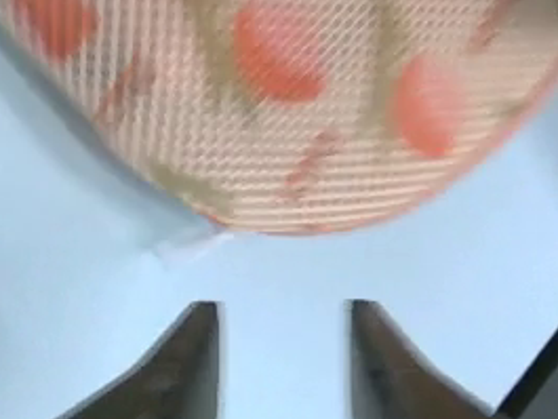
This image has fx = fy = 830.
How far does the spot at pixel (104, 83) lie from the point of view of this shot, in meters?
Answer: 0.188 m.
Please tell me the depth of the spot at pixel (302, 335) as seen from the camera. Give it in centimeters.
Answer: Maybe 25.6 cm.
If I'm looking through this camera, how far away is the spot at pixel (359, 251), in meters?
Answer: It's about 0.271 m away.
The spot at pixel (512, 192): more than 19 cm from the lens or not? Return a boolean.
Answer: true
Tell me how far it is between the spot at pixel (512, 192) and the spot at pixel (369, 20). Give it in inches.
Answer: Estimated: 5.9 in.
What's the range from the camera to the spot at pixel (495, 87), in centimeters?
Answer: Roughly 21.8 cm.
